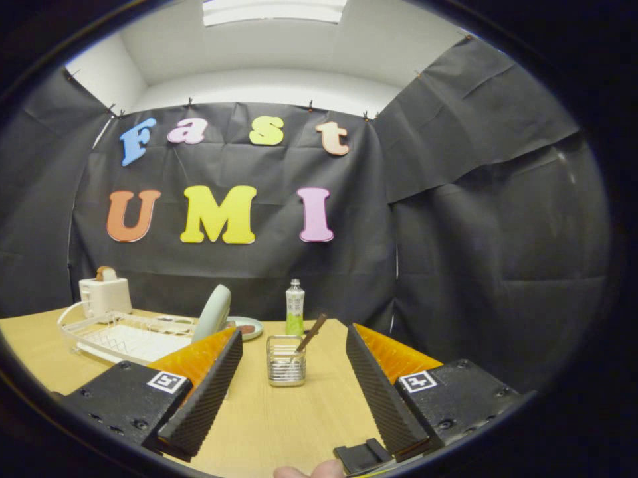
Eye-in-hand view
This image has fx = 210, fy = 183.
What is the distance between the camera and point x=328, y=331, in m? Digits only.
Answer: 0.682
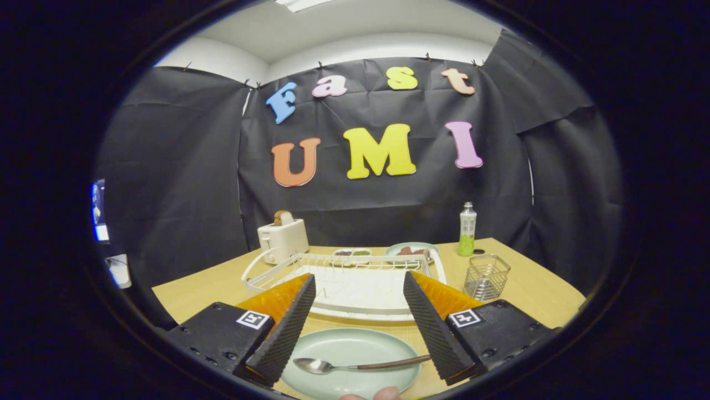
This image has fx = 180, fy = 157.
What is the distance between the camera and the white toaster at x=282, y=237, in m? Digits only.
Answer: 0.587
